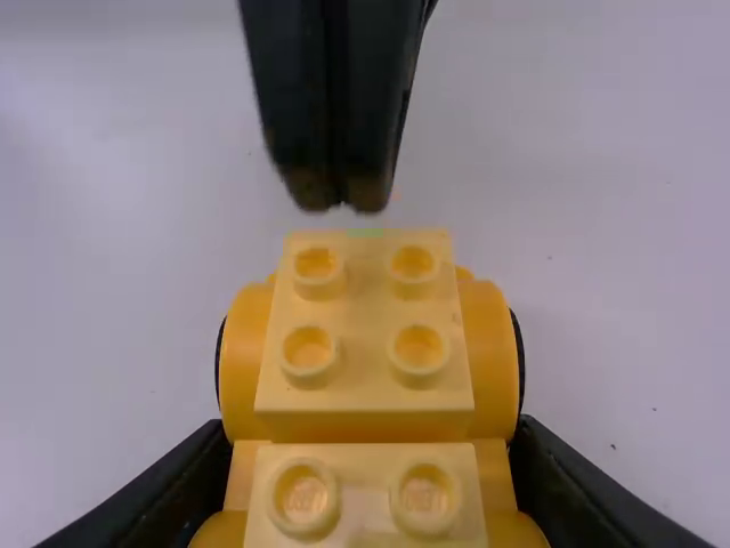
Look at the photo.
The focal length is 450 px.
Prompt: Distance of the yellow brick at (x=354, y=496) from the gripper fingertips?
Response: 0.035 metres.

